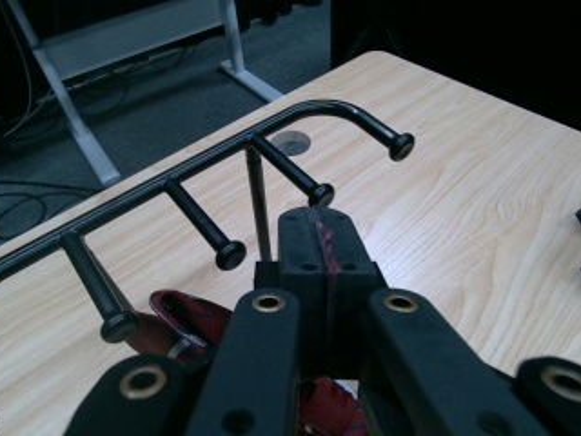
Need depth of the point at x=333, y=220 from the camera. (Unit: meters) 0.117 m
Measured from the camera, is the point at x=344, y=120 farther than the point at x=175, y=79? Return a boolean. false
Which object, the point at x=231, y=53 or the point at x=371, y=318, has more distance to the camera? the point at x=231, y=53
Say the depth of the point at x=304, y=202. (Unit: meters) 0.410 m
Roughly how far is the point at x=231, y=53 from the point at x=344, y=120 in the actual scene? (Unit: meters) 1.377 m
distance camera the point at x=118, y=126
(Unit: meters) 1.556 m
